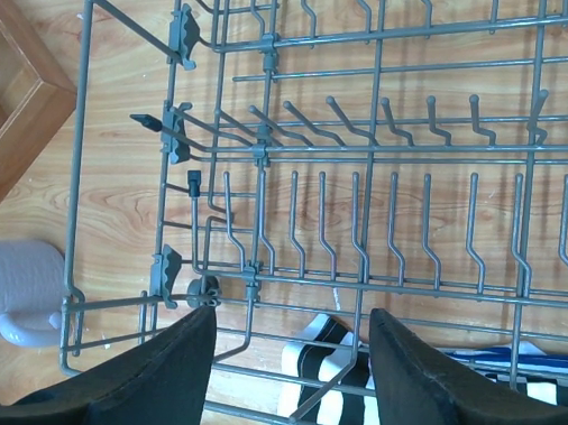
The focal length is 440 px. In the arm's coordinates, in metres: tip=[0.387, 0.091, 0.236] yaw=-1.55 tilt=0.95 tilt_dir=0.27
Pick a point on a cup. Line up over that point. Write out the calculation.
Cup: at (10, 280)
Spot straight below the gripper: (389, 296)
Gap right in the image: about -0.342 m
Gap up in the image: about 0.013 m
Image right, in the arm's axes = (cos(yaw), sin(yaw)) = (cos(-1.55), sin(-1.55)) = (0.021, -1.000)
Image up, in the arm's axes = (-sin(yaw), cos(yaw)) = (1.000, 0.021)
Move = gap right * image right + gap up * image up = -0.342 * (0.021, -1.000) + 0.013 * (1.000, 0.021) = (0.006, 0.342) m
Goal = tip + move = (0.387, 0.091) + (0.006, 0.342) = (0.393, 0.433) m
Length of the move = sqrt(0.006^2 + 0.342^2) = 0.342 m
Lined up before the move (within 0.02 m)? 0.342 >= 0.02, so no
